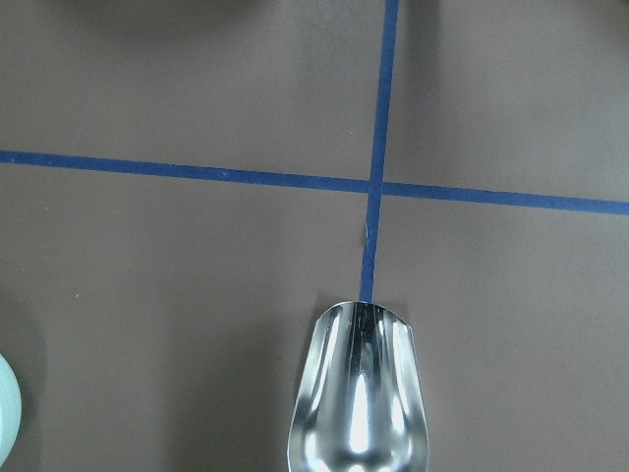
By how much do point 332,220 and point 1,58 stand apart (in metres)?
0.30

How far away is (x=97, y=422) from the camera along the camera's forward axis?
1.156ft

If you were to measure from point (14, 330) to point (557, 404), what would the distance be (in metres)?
0.42

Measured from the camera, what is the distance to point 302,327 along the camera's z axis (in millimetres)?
351

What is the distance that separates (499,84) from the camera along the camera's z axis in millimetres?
353

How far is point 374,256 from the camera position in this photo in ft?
1.15

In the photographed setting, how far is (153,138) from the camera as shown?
35.8 centimetres

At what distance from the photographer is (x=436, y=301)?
13.77 inches

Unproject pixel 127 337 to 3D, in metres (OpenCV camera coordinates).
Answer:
(-0.147, 0.080, 0.354)

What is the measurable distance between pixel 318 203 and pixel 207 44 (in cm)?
15.3

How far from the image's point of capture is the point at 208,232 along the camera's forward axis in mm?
355

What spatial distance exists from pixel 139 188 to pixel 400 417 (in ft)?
0.86

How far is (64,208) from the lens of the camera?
0.36 meters

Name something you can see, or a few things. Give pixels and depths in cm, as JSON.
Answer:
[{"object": "table", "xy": [246, 265], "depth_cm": 35.4}]

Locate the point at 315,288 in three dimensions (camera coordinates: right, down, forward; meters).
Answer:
(0.000, 0.042, 0.352)
